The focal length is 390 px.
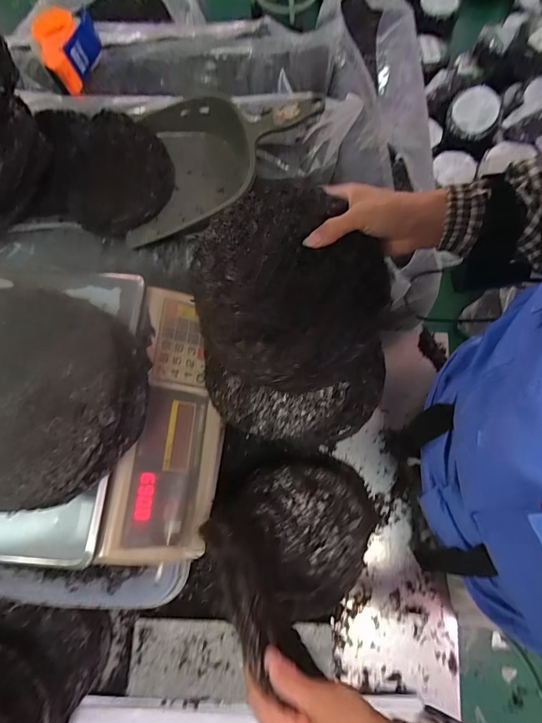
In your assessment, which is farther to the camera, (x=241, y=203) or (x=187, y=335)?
(x=187, y=335)

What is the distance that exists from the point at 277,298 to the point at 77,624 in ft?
1.778

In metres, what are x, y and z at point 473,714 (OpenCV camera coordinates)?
(0.543, 0.945, 1.009)

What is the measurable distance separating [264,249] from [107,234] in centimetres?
34.9

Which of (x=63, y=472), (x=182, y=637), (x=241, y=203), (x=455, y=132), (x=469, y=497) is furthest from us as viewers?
(x=455, y=132)

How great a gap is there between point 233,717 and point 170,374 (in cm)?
49.0

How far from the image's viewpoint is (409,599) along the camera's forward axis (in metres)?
0.592

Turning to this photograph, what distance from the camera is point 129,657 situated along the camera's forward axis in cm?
59.6

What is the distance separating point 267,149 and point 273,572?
65.9 centimetres

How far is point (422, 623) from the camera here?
578 millimetres

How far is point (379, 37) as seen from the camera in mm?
747

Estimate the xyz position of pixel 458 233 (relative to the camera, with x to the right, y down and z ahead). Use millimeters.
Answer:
(184, -125, 373)

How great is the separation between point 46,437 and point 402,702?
60.0cm

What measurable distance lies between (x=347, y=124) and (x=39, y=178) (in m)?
0.496

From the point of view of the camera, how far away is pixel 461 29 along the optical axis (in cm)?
168.6

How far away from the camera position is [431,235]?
381 mm

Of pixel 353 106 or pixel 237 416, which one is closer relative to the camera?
pixel 237 416

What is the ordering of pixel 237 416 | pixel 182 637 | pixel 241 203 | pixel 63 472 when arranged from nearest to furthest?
pixel 63 472 → pixel 241 203 → pixel 237 416 → pixel 182 637

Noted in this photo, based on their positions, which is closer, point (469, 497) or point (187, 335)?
point (469, 497)

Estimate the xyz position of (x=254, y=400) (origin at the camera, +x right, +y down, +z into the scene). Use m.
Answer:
(-0.019, 0.049, 0.480)

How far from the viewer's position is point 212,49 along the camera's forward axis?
2.462 feet

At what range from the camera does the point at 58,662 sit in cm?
53.4

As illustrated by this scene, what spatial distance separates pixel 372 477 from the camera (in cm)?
64.9
